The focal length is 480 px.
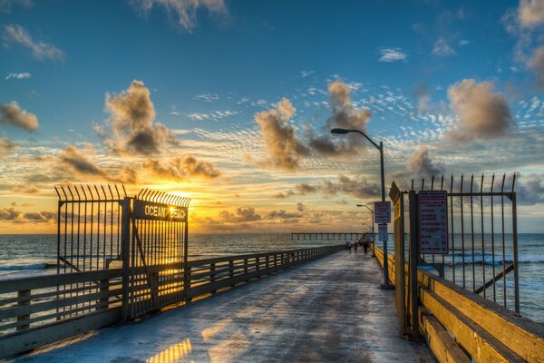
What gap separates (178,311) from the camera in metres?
12.7

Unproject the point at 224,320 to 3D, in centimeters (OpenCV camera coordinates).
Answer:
(-112, 328, 1132)

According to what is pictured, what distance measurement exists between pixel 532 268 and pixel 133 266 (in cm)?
6519

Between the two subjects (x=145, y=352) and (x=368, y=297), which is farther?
(x=368, y=297)

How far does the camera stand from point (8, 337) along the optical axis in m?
7.77

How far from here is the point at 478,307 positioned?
16.5 ft

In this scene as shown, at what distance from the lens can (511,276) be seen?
4716 cm

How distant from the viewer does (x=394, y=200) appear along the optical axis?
991cm

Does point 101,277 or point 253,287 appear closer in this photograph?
point 101,277

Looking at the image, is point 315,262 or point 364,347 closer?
point 364,347

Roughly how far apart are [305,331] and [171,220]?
17.2 ft

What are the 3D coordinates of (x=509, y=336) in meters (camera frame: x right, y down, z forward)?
(1.92, 1.25, 3.89)

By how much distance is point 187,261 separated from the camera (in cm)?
1447

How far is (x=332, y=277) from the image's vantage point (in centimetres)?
2419

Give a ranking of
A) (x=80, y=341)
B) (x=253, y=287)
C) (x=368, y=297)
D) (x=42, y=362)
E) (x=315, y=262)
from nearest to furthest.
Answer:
1. (x=42, y=362)
2. (x=80, y=341)
3. (x=368, y=297)
4. (x=253, y=287)
5. (x=315, y=262)

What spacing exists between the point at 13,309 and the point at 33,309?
423mm

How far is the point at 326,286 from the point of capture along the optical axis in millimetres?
19484

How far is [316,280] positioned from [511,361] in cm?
1886

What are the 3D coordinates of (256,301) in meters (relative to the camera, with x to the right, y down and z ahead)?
(-0.49, 3.68, 14.74)

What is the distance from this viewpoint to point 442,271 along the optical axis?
9.49 m

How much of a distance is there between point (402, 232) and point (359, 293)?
868 cm

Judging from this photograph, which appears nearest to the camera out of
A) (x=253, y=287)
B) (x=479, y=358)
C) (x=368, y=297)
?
(x=479, y=358)

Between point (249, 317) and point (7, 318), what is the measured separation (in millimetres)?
5611
